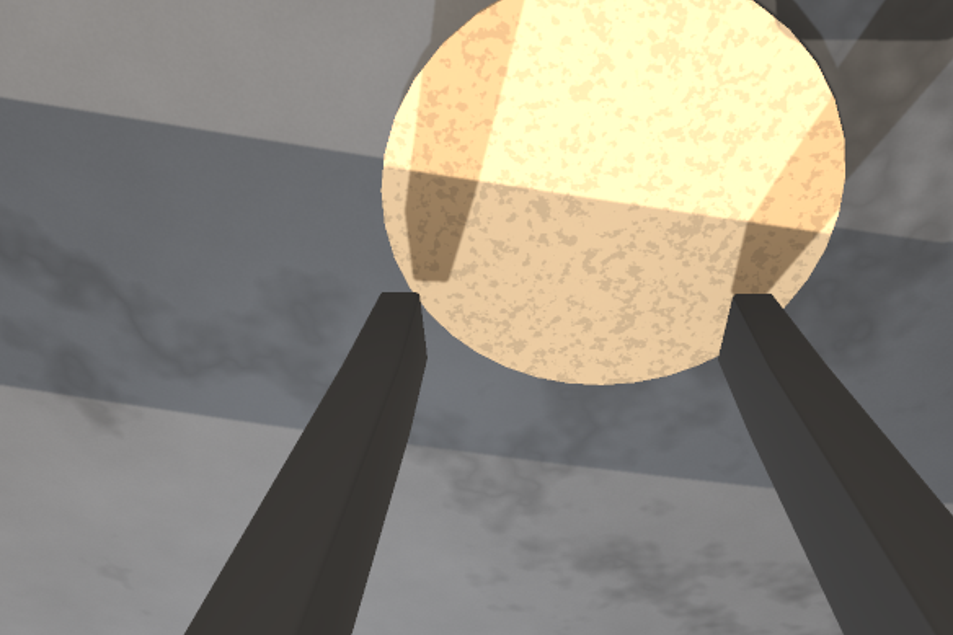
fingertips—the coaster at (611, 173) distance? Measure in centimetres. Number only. 3.5
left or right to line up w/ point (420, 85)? left
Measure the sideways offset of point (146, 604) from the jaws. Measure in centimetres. left by 16.5
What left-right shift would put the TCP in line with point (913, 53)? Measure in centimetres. right by 6.3
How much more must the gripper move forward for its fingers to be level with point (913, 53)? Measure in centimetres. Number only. 1.4
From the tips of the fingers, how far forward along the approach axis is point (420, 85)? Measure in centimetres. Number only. 1.3
